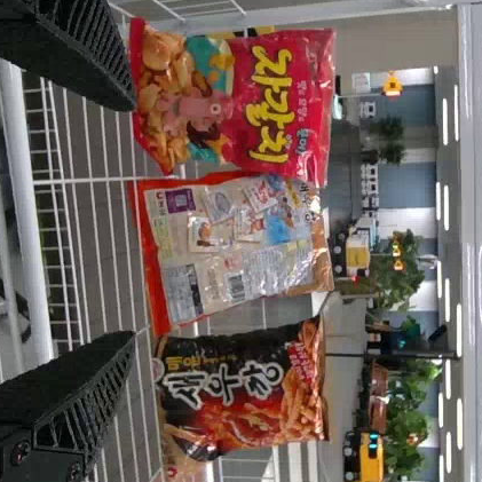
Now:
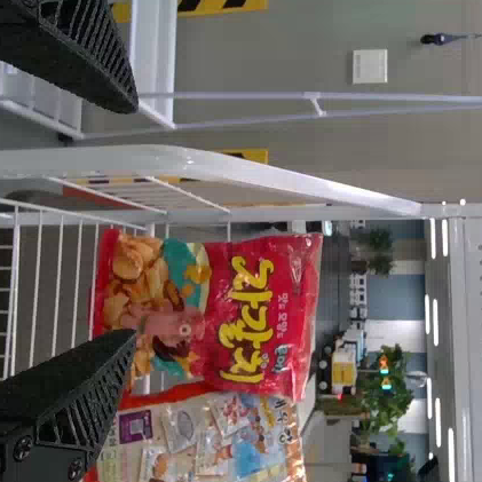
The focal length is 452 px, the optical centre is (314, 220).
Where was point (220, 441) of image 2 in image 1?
[254, 215]
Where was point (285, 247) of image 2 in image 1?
[301, 39]
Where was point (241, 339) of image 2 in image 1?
[266, 119]
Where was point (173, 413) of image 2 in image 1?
[211, 193]
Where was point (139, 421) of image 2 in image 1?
[182, 196]
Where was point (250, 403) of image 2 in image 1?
[277, 186]
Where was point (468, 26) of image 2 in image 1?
out of view
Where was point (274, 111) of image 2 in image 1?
out of view
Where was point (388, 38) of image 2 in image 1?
out of view
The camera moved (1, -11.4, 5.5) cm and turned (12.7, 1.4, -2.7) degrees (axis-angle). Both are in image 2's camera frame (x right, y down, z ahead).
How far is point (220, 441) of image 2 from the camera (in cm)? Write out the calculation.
Same point in image 1: (254, 215)
Lens distortion: small
Without the rotation = (254, 215) rotated by (-12.7, -1.4, 2.7) degrees = (239, 314)
Shift in y = 314 - 441 = -127 px
Pixels from centre = 314 - 220 = 94 px
Depth = (focal length * move down - pixels from centre * move ahead) / shift = (452 * (-11.4) - 94 * 5.5) / (-127) = (-5152.8 - 517) / (-127) = -5669.8 / (-127) = 44.6 cm
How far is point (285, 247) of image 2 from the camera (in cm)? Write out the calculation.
Same point in image 1: (301, 39)
Lens distortion: small
Without the rotation = (301, 39) rotated by (-12.7, -1.4, 2.7) degrees = (297, 147)
Shift in y = 147 - 247 = -100 px
Pixels from centre = 147 - 220 = -73 px
Depth = (focal length * move down - pixels from centre * move ahead) / shift = (452 * (-11.4) - (-73) * 5.5) / (-100) = (-5152.8 - (-401.5)) / (-100) = -4751.3 / (-100) = 47.5 cm
